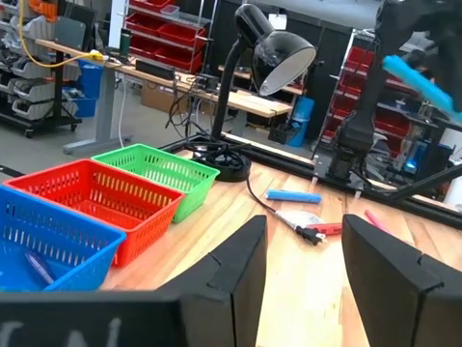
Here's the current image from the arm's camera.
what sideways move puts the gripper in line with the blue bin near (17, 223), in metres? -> 0.278 metres to the left
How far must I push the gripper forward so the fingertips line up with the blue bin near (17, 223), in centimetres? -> 18.4 centimetres
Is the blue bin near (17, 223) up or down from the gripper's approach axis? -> down
